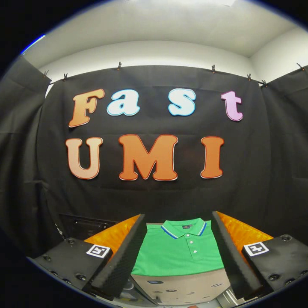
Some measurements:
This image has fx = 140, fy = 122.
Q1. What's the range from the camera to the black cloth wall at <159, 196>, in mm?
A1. 857 millimetres.

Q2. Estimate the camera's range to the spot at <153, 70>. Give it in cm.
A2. 90.8 centimetres.

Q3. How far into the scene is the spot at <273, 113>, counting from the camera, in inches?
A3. 31.8 inches.

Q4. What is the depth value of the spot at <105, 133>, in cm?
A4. 89.1 centimetres.

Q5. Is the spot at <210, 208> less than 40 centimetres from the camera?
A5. No.

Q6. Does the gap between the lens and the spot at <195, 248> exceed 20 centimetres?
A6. Yes.

